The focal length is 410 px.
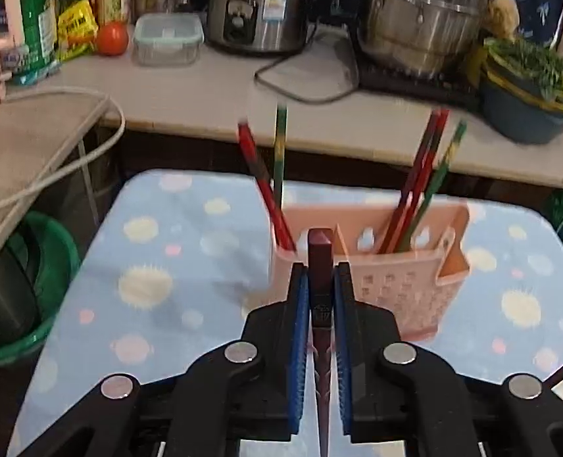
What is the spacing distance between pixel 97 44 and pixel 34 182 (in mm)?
489

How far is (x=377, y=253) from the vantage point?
385 millimetres

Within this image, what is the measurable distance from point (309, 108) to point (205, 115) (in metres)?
0.189

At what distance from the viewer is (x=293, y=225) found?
35.4 cm

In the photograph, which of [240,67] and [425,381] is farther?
[240,67]

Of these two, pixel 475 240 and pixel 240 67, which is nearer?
pixel 475 240

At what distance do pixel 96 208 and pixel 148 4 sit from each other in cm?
53.4

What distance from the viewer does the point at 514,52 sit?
0.648 meters

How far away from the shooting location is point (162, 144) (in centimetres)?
76.6

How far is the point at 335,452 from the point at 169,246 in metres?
0.304

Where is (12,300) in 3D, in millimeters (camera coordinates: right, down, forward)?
(-448, 136, 561)

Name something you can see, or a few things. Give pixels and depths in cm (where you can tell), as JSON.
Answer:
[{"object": "counter", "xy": [254, 91], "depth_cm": 72.9}, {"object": "pink perforated utensil basket", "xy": [389, 268], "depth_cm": 31.4}, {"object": "dark red chopstick", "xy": [321, 373]}, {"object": "rice cooker", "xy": [261, 5], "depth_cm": 74.6}, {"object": "blue spotted table", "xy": [162, 288], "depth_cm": 44.1}]

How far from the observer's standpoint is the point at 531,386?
0.212 ft

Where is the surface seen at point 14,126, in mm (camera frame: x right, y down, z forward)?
(-419, -138, 515)

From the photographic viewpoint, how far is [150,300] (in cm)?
42.7

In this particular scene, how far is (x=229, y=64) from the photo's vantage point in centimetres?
81.0

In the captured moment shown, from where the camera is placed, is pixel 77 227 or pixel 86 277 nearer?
pixel 86 277

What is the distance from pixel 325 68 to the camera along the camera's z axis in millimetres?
860
